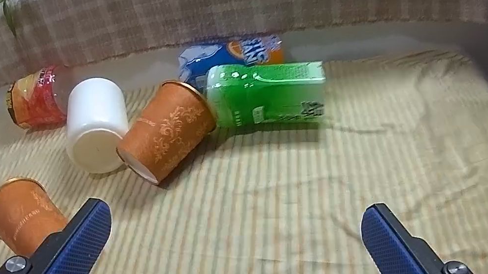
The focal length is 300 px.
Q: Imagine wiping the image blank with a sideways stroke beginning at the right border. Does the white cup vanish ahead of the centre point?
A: No
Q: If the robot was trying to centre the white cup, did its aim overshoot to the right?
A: Yes
